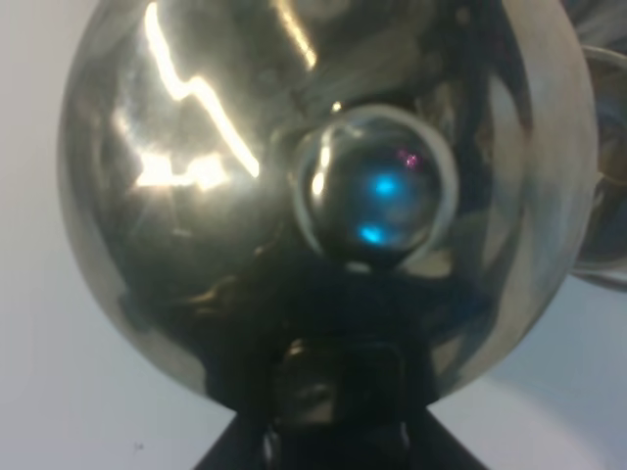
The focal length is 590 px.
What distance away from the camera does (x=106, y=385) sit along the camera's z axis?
0.263 m

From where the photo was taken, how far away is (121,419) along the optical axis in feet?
0.869

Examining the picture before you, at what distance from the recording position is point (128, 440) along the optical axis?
265 mm
